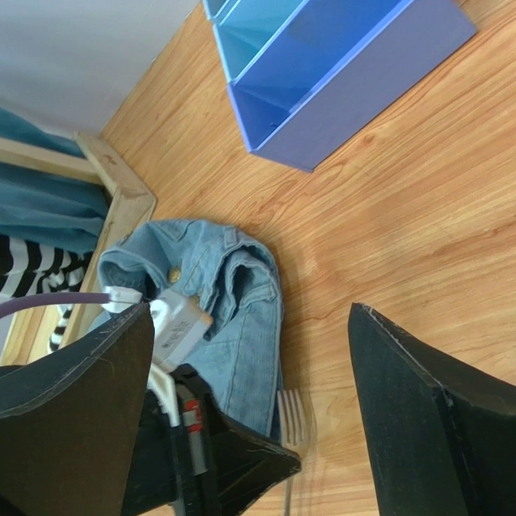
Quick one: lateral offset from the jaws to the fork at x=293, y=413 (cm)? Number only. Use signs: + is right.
3.7
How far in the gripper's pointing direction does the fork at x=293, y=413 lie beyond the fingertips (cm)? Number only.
6.5
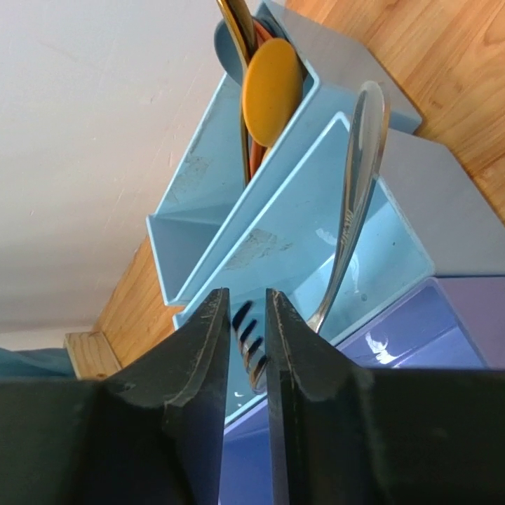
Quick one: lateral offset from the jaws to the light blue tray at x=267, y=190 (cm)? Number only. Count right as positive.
1.1
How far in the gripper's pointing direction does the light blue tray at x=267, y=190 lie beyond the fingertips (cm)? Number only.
8.3
